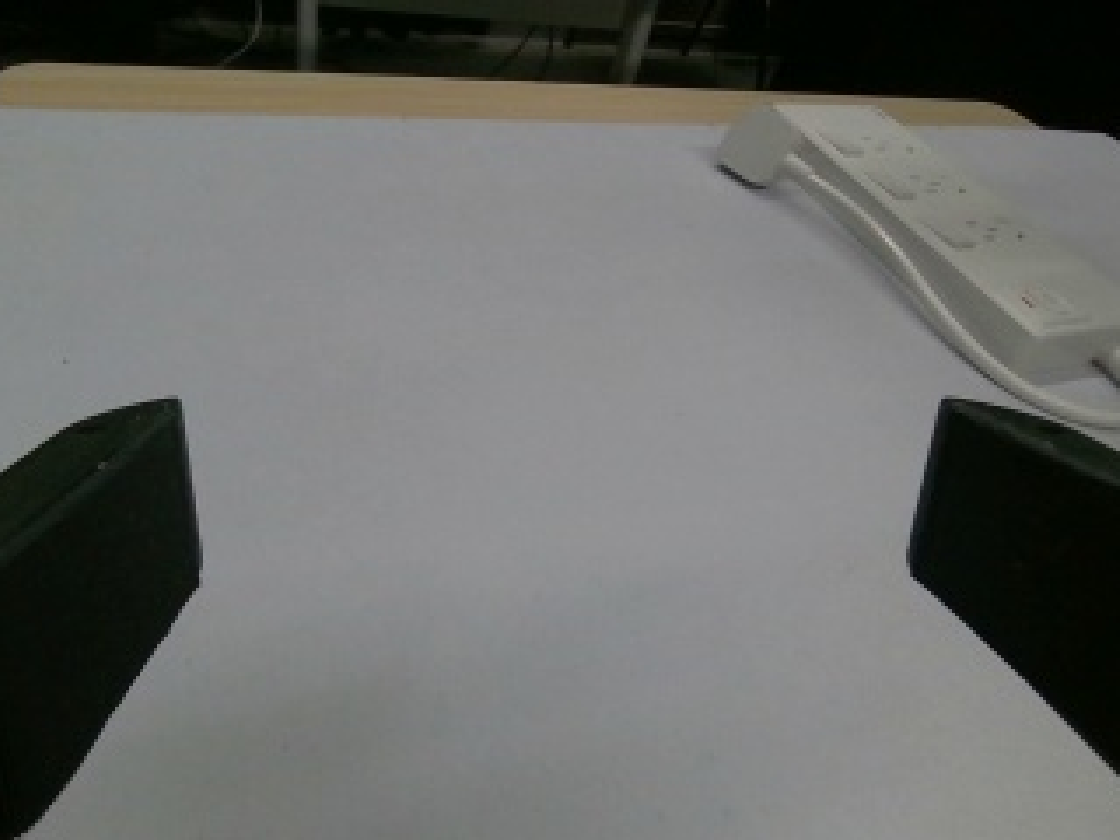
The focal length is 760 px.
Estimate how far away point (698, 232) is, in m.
0.376
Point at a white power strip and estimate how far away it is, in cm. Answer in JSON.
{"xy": [1020, 302], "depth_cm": 34.1}
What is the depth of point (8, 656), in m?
0.058
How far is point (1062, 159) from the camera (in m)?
0.555
